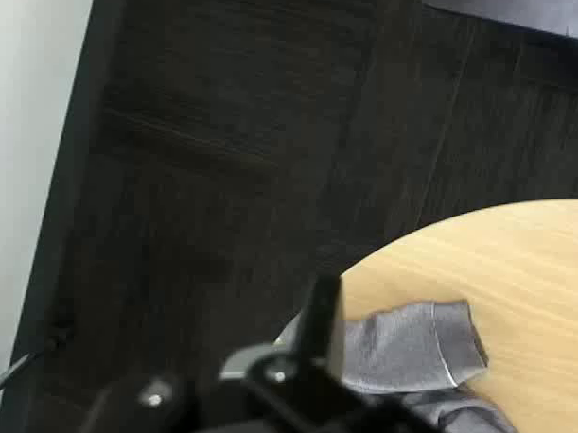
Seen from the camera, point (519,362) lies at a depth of 767 millimeters.
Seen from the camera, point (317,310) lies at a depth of 139 millimeters.
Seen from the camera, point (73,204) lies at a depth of 1840 millimeters.
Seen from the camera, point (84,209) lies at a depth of 1831 millimeters.
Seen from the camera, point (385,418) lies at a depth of 94 millimeters.
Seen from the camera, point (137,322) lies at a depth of 1801 millimeters.
